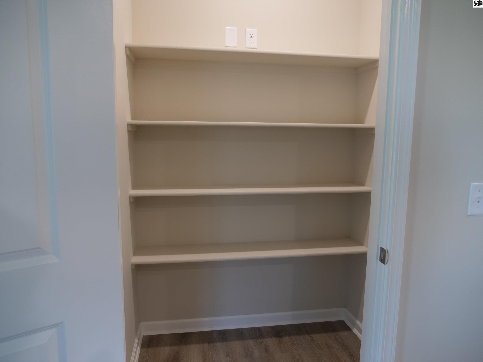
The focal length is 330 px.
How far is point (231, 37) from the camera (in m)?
2.12
